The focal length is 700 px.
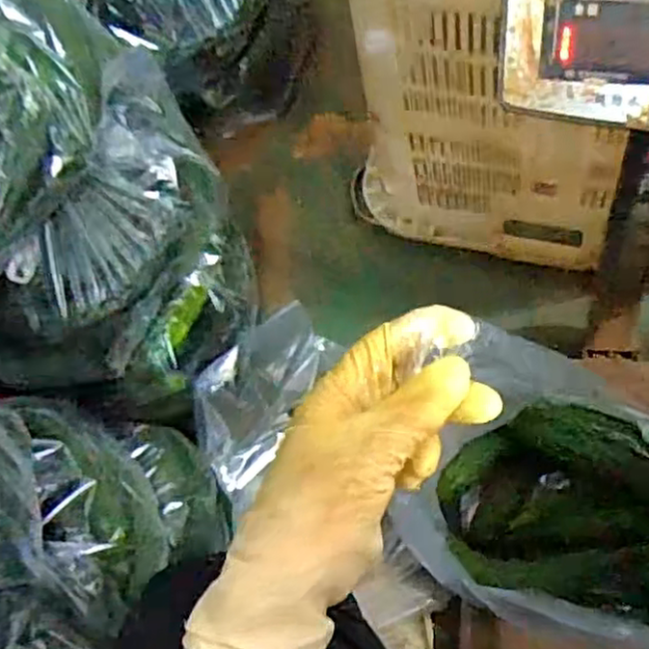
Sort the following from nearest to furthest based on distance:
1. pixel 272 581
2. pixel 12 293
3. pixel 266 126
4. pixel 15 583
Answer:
pixel 272 581
pixel 15 583
pixel 12 293
pixel 266 126

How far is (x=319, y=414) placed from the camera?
1.040 feet

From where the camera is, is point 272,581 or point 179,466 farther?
point 179,466

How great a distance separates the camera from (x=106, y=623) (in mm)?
629

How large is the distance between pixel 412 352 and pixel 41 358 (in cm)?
46.8

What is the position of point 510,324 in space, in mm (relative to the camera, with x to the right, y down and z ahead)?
(250, 2, 910)

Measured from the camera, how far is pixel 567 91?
42.0 cm

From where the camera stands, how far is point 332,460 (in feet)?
0.978

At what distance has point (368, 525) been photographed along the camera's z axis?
0.294m

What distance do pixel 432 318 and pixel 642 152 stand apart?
28.7 cm

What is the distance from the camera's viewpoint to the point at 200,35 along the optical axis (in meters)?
0.858

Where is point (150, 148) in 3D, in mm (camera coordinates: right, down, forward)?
(-151, -158, 743)

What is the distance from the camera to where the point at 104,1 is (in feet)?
2.699

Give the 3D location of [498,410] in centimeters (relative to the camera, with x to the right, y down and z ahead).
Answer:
(8.8, 4.3, 33.9)

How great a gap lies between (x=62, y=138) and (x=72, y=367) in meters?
0.204

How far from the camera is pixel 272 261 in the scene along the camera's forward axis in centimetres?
95.3

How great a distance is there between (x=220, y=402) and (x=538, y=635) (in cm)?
43.2

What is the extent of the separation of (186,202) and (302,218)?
22.5 cm

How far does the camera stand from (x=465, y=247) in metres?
0.881

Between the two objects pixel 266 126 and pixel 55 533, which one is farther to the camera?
pixel 266 126

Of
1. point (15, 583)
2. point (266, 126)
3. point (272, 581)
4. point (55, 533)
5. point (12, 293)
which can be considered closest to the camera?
point (272, 581)

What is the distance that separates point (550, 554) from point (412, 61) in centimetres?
48.2

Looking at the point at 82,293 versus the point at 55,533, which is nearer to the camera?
the point at 55,533
